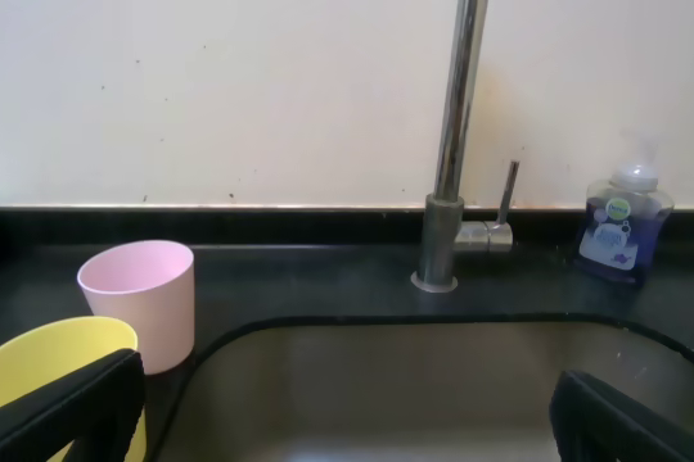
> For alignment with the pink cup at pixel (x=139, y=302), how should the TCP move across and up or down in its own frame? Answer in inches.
Left by 5.6 in; down by 3.9 in.
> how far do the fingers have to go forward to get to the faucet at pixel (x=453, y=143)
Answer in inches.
11.6 in.
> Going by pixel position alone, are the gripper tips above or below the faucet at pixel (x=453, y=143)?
Below.
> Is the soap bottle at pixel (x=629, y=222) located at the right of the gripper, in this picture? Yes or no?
Yes.
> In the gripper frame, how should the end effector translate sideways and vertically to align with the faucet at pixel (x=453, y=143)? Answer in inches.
Right by 3.5 in; down by 1.2 in.
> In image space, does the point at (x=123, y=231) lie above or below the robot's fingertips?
Above.
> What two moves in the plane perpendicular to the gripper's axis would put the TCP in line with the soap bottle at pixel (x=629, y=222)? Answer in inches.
Right by 11.2 in; down by 4.7 in.
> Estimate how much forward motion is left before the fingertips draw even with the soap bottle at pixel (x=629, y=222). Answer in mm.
318 mm.
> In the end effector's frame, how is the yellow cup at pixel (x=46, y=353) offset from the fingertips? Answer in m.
Left by 0.177 m; down by 0.102 m; forward by 0.104 m.
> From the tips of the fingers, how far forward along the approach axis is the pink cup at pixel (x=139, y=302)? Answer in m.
0.150 m.
